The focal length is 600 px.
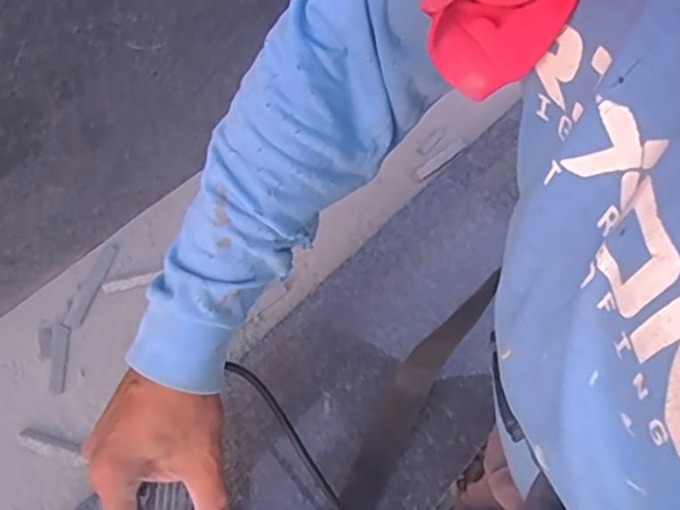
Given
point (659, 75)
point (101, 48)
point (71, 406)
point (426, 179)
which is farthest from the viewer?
point (426, 179)

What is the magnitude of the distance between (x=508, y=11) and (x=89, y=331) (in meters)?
0.518

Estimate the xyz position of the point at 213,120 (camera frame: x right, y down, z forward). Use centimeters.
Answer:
(-14.3, -15.2, 67.8)

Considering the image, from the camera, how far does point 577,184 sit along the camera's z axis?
0.234 meters

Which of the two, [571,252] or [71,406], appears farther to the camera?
[71,406]

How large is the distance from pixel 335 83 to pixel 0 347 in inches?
17.47

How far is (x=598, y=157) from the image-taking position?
0.718 feet

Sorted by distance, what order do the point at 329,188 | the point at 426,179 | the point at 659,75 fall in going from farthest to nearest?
the point at 426,179 → the point at 329,188 → the point at 659,75

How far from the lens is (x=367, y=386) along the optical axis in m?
0.568

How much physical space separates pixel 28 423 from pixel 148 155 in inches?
11.24

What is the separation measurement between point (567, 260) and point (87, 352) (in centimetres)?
49.4

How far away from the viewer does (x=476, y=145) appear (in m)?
0.742

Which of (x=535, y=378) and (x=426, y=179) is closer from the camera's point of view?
(x=535, y=378)

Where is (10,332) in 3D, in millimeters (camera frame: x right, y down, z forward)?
(-330, 78, 596)

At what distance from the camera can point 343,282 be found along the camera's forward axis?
2.059 feet

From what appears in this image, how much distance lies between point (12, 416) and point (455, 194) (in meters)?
0.512

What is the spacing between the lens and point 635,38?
7.25 inches

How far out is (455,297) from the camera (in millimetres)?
626

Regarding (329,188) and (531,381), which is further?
(329,188)

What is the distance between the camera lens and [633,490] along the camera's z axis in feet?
0.840

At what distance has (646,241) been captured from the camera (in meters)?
0.180

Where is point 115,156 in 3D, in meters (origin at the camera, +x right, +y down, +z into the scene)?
(-0.222, -0.097, 0.591)

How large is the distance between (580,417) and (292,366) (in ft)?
1.179
